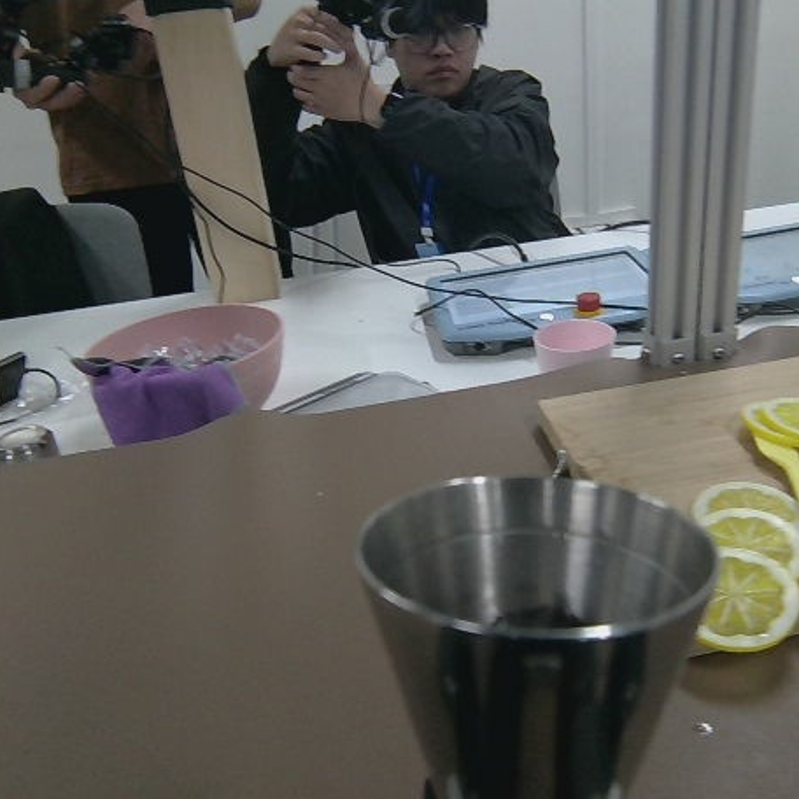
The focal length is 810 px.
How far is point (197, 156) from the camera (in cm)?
111.1
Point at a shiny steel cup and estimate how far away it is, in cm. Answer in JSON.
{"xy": [537, 601], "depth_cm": 12.6}
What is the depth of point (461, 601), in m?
0.124
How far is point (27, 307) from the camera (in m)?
1.284
